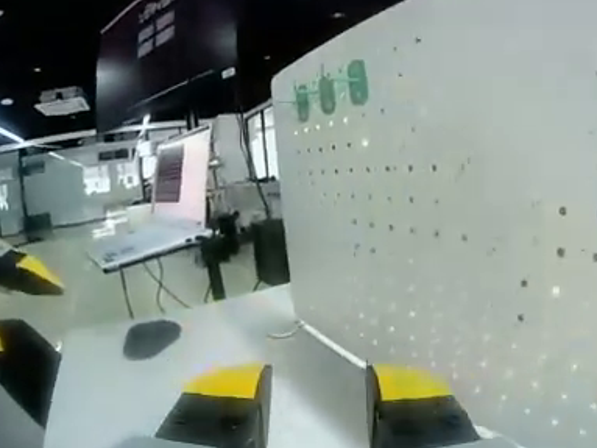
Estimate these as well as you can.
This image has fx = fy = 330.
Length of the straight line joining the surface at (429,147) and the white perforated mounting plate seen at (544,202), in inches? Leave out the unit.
3.9

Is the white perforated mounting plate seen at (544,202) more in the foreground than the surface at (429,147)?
Yes

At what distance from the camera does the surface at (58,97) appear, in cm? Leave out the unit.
379.6

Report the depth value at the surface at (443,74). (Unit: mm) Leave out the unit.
204

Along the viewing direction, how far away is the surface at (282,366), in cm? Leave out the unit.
38.5

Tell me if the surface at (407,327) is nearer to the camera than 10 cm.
No

